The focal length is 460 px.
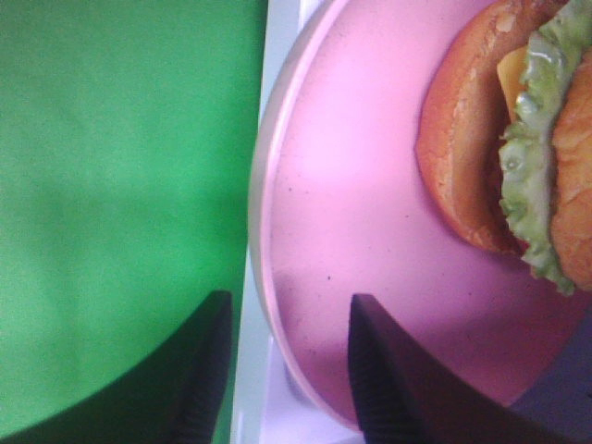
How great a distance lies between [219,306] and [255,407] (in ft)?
0.389

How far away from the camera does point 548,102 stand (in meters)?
0.151

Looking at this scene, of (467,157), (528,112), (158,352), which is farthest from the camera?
(467,157)

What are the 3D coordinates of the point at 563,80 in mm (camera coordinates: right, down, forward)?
(86, -41, 151)

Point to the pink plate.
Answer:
[269,232]

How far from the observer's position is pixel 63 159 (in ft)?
0.601

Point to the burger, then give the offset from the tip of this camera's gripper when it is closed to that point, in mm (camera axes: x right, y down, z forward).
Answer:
[504, 157], offset (69, -47, 36)

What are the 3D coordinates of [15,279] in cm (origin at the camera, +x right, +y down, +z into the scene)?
(-10.8, 2.9, 18.0)

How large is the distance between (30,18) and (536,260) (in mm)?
205

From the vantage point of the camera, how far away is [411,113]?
193 mm

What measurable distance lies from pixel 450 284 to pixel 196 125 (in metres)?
0.140

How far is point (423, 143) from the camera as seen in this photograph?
195mm

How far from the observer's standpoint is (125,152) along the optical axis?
195 millimetres

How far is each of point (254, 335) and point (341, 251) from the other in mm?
56

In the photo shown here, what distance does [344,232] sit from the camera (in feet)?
0.606

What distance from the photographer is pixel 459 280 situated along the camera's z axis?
0.733 ft

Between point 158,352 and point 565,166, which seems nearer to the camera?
point 158,352

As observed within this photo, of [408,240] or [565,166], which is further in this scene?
[408,240]

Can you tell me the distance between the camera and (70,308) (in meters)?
0.192
